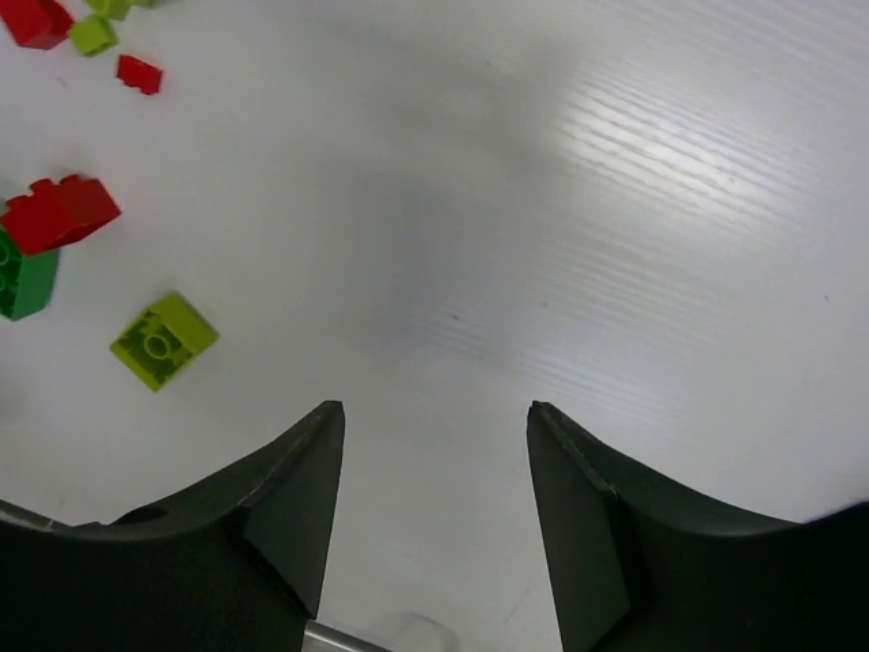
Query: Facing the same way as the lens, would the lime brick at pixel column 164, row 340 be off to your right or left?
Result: Left.
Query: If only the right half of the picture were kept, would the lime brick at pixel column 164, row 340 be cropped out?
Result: Yes.
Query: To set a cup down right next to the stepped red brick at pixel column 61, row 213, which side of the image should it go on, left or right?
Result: Left.
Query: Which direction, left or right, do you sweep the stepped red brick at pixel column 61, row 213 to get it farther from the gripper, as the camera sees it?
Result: Left.
